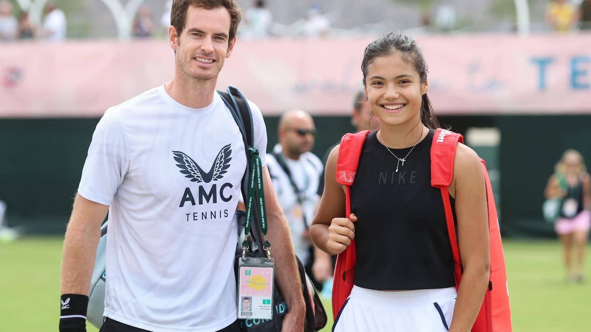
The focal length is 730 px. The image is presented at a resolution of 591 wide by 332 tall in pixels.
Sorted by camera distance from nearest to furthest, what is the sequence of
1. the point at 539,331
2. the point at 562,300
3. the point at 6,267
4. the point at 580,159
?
the point at 539,331, the point at 562,300, the point at 6,267, the point at 580,159

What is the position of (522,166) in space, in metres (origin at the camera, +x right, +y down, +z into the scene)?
(5.20, 0.02, 16.73)

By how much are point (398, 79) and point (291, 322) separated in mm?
1168

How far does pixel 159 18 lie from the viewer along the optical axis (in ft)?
62.7

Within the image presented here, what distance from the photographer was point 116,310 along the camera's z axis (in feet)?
9.39

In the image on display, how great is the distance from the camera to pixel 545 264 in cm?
1277

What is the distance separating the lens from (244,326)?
306cm

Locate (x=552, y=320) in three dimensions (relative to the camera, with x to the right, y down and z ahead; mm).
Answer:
(2706, 1624, 7711)

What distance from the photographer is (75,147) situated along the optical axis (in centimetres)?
1745

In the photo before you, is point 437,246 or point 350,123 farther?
point 350,123

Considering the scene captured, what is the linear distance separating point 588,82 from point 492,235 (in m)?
13.8

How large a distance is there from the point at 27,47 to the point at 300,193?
12.2 metres

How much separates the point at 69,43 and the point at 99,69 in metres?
0.94

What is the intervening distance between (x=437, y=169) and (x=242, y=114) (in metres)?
0.95

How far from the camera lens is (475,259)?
254 cm

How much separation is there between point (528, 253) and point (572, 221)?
3.46 meters

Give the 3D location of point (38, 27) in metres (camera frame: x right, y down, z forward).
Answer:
(-6.06, -3.26, 17.27)

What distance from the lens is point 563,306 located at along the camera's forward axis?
8.49m

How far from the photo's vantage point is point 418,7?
1869 cm

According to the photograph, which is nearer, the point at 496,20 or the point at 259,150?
the point at 259,150

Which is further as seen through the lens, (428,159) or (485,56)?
(485,56)

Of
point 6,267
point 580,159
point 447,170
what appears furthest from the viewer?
point 580,159

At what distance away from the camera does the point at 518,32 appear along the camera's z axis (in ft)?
52.3
